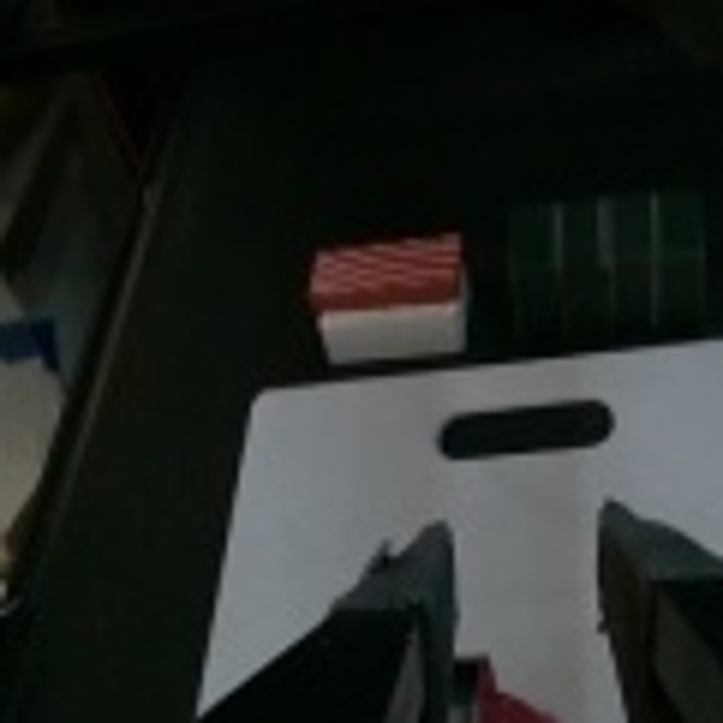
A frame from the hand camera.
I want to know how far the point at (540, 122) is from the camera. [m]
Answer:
0.55 metres.
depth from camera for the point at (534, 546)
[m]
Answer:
0.39 metres.
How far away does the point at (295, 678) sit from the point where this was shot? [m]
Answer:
0.10 metres.
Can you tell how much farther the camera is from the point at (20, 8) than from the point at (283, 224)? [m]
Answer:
0.17 metres.
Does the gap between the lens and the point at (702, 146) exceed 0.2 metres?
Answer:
Yes.
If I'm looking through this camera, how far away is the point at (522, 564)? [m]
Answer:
0.39 metres.
